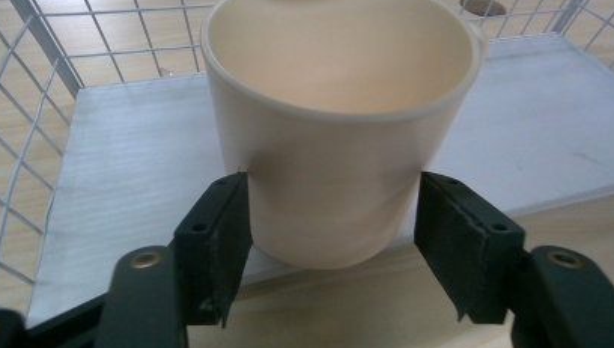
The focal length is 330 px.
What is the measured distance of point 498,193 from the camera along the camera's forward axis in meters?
0.179

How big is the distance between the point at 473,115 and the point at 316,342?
0.562 ft

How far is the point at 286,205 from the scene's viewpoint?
3.81 inches

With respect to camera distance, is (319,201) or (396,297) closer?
(319,201)

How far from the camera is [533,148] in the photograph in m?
0.201

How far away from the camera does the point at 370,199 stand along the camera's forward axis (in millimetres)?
97

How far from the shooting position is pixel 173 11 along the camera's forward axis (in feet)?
1.011

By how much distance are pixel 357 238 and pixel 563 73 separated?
0.243 meters

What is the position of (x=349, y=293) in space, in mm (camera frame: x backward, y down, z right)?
(-156, 57, 20)

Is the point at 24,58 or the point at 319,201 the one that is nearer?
the point at 319,201

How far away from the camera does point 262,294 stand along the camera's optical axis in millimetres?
152

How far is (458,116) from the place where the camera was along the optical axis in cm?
21.5

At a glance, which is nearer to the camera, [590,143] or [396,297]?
[396,297]

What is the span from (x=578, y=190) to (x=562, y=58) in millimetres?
145

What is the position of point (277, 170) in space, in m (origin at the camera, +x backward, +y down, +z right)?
(-0.088, -0.001, -0.008)

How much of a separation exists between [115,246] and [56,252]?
0.025 metres

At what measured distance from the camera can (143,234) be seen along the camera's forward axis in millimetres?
152
